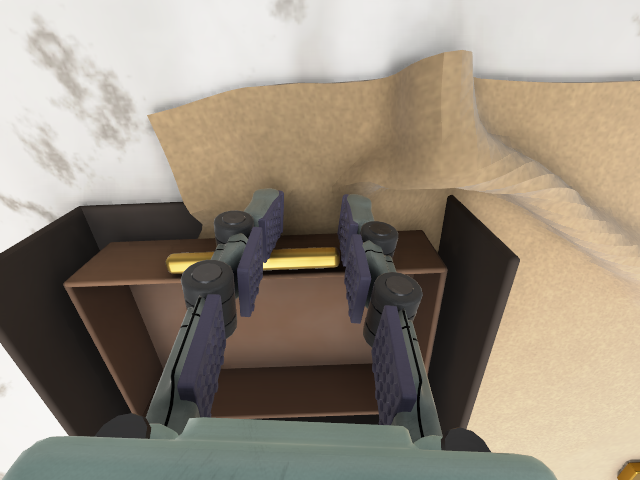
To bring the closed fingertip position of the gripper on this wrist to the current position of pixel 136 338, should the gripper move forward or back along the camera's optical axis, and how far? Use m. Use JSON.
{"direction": "forward", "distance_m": 0.059}

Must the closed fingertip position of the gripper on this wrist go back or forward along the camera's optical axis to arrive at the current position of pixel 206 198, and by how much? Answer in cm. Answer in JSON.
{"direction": "forward", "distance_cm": 2.7}

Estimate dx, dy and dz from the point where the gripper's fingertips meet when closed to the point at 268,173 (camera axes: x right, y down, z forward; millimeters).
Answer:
(-21, -30, 21)

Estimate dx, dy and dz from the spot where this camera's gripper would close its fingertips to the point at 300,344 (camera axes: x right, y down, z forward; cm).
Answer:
(-0.8, 7.6, 8.0)

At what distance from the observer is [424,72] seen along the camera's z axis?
12.3cm

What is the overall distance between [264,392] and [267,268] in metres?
0.113

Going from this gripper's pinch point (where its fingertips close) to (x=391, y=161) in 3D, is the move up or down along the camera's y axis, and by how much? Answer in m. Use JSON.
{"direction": "up", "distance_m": 0.034}

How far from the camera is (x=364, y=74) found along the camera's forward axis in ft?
0.491

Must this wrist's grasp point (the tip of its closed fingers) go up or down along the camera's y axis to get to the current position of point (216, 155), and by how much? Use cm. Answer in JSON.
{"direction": "up", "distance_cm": 4.0}

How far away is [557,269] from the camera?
201 mm

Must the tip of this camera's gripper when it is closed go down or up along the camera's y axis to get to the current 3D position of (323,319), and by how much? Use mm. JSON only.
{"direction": "down", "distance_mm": 56}

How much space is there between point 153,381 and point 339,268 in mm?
163

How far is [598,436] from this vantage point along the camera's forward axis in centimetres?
29.3

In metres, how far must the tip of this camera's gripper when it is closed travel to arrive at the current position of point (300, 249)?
0.010

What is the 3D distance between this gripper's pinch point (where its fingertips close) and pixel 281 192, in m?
0.023

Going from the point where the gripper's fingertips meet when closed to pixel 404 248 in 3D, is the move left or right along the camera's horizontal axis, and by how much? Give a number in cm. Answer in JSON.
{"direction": "right", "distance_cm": 4.9}

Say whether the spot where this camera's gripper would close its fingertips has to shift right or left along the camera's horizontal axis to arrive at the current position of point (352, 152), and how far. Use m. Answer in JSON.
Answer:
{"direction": "right", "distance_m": 0.022}

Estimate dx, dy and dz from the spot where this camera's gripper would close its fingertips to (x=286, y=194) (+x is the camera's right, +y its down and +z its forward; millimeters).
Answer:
(-12, -20, 23)

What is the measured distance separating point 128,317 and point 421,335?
0.175m

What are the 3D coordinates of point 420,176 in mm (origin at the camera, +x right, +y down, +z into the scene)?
(44, -28, 139)
